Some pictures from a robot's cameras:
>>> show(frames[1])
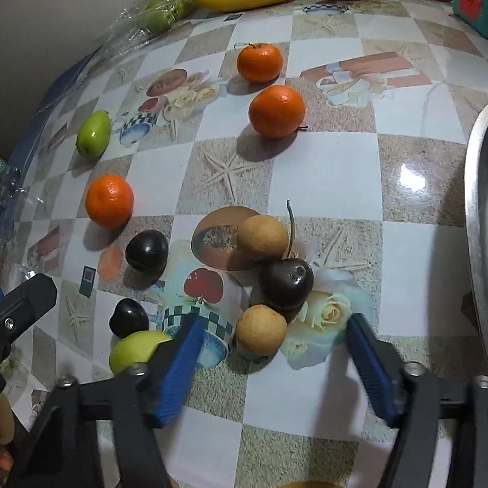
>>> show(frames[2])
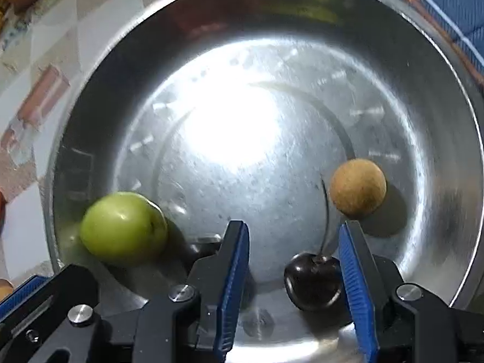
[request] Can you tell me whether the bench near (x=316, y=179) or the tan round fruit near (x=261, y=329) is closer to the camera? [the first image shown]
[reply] tan round fruit
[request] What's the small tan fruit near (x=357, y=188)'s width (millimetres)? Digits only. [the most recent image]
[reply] 26
